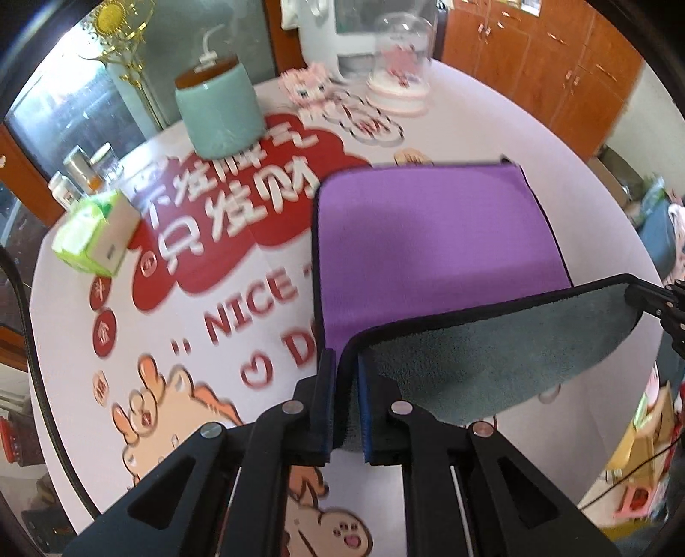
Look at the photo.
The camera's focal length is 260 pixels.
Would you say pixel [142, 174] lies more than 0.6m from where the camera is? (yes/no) no
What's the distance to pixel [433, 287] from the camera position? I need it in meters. about 0.225m
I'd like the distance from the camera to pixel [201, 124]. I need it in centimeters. about 25.1cm
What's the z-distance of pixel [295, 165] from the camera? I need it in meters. about 0.299m
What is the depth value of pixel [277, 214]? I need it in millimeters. about 269mm
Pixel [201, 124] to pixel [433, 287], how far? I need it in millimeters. about 332mm
